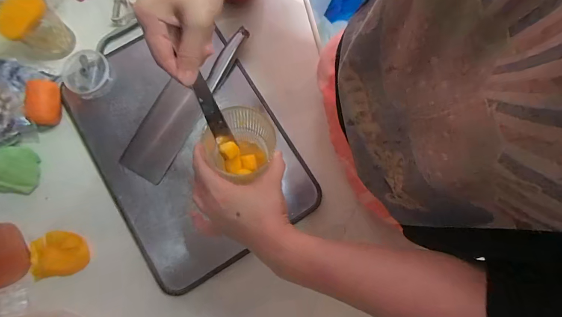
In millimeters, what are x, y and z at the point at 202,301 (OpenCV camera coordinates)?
(-128, 234, 497)

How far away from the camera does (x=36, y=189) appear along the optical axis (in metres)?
0.529

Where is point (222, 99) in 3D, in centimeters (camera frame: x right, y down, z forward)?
(-10.4, -10.4, 53.6)

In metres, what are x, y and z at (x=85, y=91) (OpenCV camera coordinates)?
(-0.343, -0.118, 0.531)

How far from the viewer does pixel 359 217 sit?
0.508 meters

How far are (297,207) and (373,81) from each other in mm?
256

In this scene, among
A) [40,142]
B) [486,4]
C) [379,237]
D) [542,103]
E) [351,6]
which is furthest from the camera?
[351,6]

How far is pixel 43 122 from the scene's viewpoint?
511mm

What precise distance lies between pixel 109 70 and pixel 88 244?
307 mm

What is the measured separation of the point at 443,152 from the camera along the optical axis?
0.240 m

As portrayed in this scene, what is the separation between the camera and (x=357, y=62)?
327 mm

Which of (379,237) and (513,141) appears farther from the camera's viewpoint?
(379,237)

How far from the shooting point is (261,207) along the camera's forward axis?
1.074ft

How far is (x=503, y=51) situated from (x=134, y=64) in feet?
1.815

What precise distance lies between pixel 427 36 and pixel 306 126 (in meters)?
0.305

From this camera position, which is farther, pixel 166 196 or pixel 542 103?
pixel 166 196

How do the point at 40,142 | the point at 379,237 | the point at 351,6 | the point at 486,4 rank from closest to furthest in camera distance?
1. the point at 486,4
2. the point at 379,237
3. the point at 40,142
4. the point at 351,6

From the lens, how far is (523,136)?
0.180 meters

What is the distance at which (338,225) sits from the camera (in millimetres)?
502

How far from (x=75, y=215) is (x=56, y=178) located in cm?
7.6

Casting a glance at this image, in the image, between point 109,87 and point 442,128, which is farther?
point 109,87

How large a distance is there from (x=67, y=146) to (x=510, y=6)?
644 millimetres

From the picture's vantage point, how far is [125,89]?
54.4 cm
